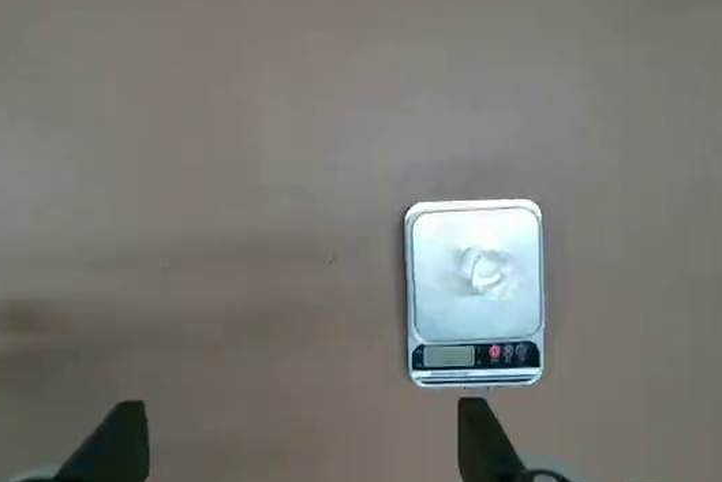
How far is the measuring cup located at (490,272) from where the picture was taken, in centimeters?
55.5 cm.

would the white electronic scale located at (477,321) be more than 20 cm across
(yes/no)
No.

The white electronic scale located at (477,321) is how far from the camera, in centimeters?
56.2 cm.

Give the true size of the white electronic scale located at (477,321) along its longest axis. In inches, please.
8.0 in.

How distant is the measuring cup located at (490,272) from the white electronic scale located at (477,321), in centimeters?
5.5 cm.

